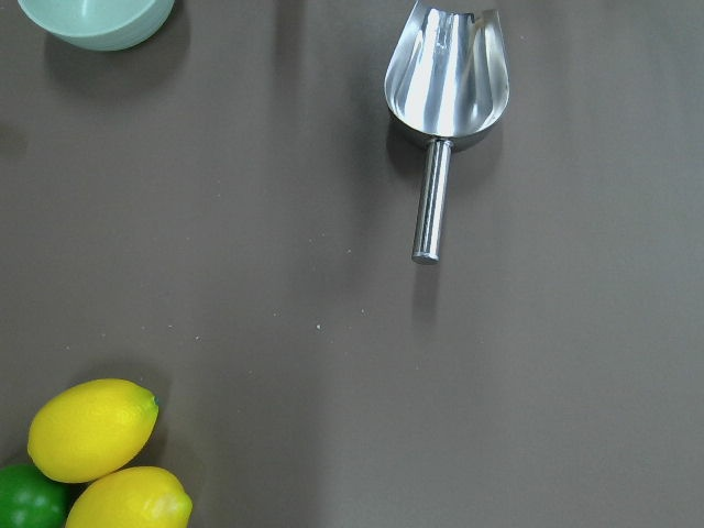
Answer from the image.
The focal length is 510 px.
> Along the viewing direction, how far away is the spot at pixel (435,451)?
38.3 cm.
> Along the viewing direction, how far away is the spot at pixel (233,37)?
45.5 cm.
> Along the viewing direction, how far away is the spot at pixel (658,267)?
39.8 cm.
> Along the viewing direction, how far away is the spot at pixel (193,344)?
40.7 cm.
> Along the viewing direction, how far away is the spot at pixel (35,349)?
41.3 cm.
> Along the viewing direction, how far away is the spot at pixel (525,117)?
42.6 cm.
